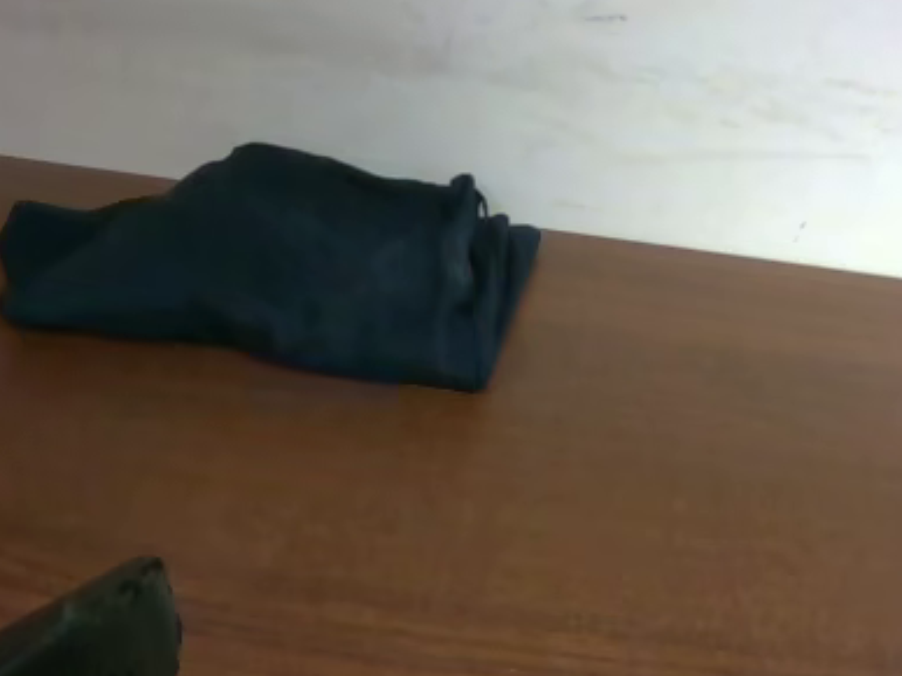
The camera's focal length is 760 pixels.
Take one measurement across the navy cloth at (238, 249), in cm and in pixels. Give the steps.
Real span ≈ 34.4 cm
Opposite edges: (11, 215), (520, 293)
Span in pixels = sqrt((520 - 11)^2 + (293 - 215)^2) = 515 px
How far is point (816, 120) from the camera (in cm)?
56.9
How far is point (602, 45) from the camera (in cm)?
55.9
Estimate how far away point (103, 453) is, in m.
0.352
